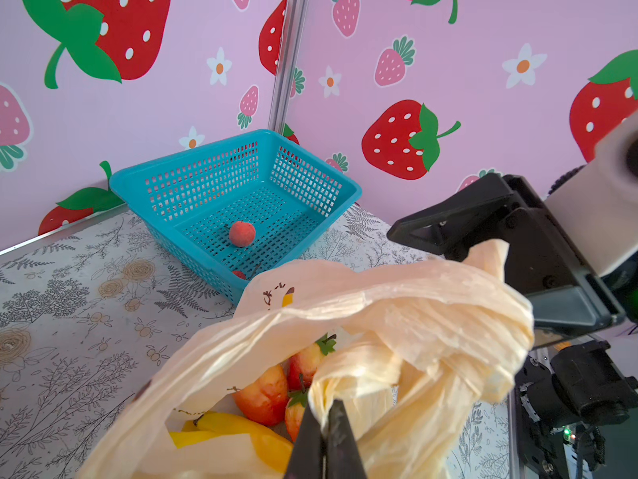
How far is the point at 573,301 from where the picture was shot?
0.13m

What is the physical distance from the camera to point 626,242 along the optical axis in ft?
0.42

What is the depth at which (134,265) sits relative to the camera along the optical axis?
0.41 metres

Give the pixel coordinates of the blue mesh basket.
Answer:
(186, 162)

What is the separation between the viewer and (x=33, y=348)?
30.4 cm

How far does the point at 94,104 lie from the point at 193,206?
0.18m

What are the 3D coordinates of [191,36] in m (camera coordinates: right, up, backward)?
(-0.217, 0.322, -0.477)

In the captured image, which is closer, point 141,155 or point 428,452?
point 428,452

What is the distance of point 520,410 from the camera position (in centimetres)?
41.6

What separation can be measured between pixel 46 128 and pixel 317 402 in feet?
1.63

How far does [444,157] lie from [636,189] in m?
0.55

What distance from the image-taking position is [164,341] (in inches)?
13.67

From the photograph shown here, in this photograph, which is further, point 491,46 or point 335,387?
point 491,46

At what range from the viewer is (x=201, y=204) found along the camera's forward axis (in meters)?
0.52

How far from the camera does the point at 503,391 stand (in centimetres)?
8.7

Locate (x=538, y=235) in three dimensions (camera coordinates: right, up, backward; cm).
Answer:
(12.8, 0.2, -15.2)

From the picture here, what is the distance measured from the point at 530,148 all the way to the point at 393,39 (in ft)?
1.14

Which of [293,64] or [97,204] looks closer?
[97,204]

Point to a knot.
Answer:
(357,374)
